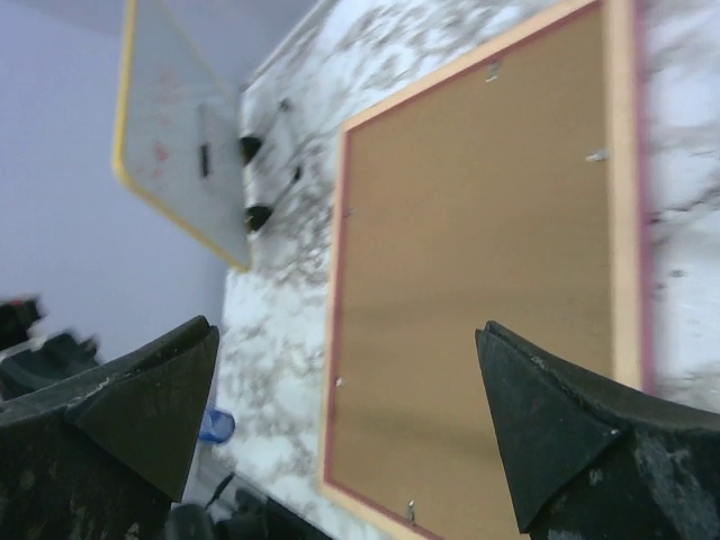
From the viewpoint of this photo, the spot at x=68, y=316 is 727 millimetres away.
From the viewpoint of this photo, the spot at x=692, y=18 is 274 millimetres away.
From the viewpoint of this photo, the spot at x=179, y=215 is 534 millimetres away.
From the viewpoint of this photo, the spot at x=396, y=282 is 445 millimetres away.
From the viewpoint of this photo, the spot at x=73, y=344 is 364 millimetres away.
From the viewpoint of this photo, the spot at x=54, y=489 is 72 millimetres away.
